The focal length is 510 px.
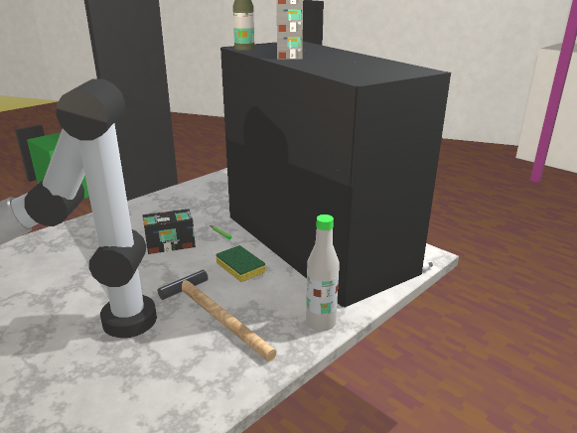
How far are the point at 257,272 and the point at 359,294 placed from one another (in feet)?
0.78

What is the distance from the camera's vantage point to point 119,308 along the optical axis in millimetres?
963

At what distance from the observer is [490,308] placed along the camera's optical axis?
83.19 inches

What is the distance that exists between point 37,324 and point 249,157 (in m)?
0.58

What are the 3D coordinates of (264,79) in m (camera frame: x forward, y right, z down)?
(1.097, -0.051, -0.292)

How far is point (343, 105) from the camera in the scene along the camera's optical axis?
2.948 feet

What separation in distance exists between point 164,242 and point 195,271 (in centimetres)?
12.7

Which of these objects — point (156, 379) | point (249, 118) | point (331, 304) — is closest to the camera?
point (156, 379)

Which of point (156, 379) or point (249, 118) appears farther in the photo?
point (249, 118)

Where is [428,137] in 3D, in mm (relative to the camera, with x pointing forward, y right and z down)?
(1004, 275, -155)

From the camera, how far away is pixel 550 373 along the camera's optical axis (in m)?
1.77

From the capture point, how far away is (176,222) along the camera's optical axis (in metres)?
1.24

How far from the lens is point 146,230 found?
122.1cm

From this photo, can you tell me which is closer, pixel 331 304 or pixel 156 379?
pixel 156 379

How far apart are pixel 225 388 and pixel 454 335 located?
134.1 cm

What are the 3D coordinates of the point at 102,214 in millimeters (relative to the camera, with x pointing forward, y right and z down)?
(874, -317, -4)

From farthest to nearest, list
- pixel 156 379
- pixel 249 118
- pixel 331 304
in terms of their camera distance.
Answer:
pixel 249 118
pixel 331 304
pixel 156 379

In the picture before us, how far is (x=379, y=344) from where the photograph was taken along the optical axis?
6.277ft

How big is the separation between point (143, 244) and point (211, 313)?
19.1cm

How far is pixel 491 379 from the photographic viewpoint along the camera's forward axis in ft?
5.74

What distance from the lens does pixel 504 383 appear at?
1733 mm

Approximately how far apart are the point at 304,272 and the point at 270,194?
0.20 metres
